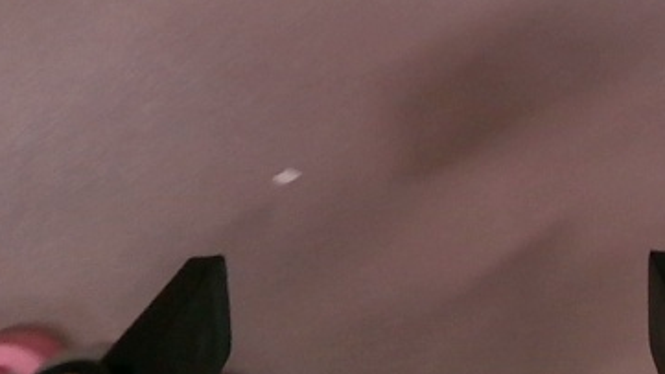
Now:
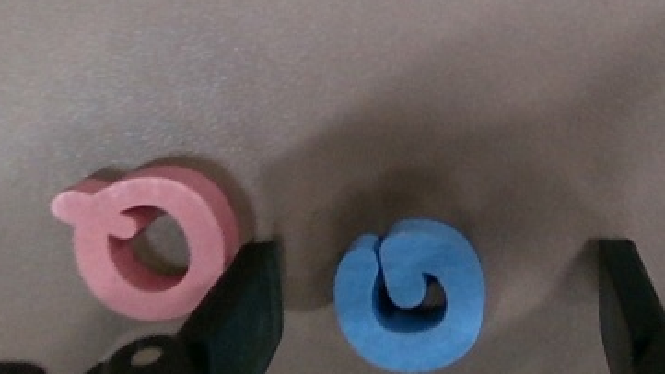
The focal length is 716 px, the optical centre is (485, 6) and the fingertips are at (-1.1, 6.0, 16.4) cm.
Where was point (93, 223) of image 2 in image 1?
out of view
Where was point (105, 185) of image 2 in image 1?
out of view
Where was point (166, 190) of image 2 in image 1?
[15, 356]
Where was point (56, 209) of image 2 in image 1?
out of view
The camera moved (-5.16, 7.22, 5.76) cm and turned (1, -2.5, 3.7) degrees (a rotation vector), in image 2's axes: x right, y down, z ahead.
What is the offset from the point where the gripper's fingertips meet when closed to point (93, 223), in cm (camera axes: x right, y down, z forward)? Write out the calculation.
In image 1: out of view, so can't triangulate
Estimated depth ~ 14.6 cm
Right of the camera = (x - centre x) * depth / focal length = (93 - 485) * 14.6 / 716 = -8.0 cm
Down from the camera = (y - centre y) * depth / focal length = (223 - 6) * 14.6 / 716 = 4.4 cm
Offset = (right, down, depth) - fingertips = (-8.0, 4.4, 14.6) - (-1.1, 6.0, 16.4) = (-6.9, -1.6, -1.8) cm
Is that point where the fingertips would close? no
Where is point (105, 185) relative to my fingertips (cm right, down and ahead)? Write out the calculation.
In image 1: out of view, so can't triangulate
Estimated depth ~ 14.9 cm
Right of the camera = (x - centre x) * depth / focal length = (105 - 485) * 14.9 / 716 = -7.9 cm
Down from the camera = (y - centre y) * depth / focal length = (185 - 6) * 14.9 / 716 = 3.7 cm
Offset = (right, down, depth) - fingertips = (-7.9, 3.7, 14.9) - (-1.1, 6.0, 16.4) = (-6.8, -2.3, -1.5) cm
Is that point where the fingertips would close? no
